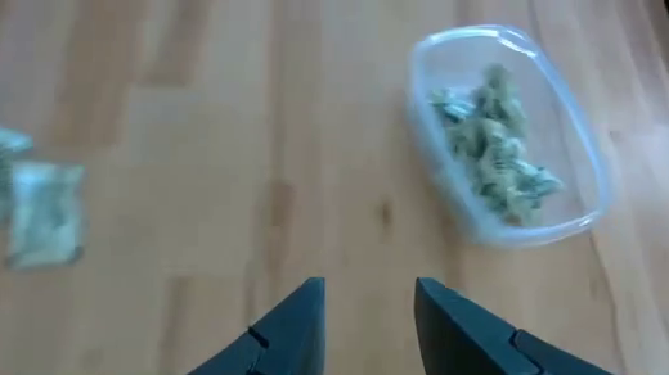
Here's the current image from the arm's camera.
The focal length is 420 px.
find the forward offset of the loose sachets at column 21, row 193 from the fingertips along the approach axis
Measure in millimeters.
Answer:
130 millimeters
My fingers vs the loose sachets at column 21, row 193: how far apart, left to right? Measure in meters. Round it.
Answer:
left 0.19 meters
